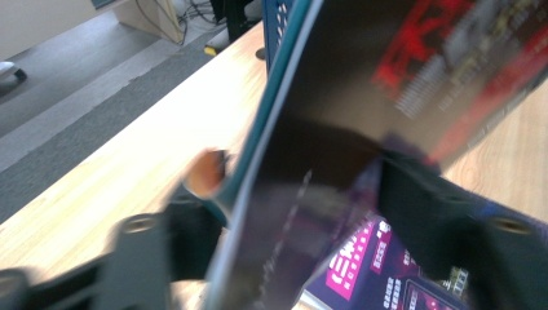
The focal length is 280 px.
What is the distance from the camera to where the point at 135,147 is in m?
0.407

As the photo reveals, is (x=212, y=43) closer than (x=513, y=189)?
No

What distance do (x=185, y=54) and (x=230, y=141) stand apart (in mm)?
1403

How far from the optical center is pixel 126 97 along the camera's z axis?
1.394m

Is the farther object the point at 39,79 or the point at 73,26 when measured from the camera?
the point at 39,79

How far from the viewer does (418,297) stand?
24.5 cm

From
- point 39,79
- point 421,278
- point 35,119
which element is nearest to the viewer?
point 421,278

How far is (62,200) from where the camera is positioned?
1.168 feet

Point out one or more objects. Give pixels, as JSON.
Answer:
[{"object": "cover", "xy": [336, 129]}]

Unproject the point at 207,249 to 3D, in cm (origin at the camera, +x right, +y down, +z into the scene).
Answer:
(-1.9, 2.7, 7.9)

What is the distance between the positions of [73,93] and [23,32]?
0.373 metres

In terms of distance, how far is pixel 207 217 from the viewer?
0.076 metres

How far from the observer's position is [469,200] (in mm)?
65

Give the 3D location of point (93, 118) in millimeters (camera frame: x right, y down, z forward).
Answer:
(-848, -173, 1303)

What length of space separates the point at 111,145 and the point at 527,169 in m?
0.572

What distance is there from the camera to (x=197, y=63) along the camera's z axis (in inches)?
61.30

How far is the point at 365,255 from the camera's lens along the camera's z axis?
26.9 cm

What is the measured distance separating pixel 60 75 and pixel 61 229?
1.598 metres
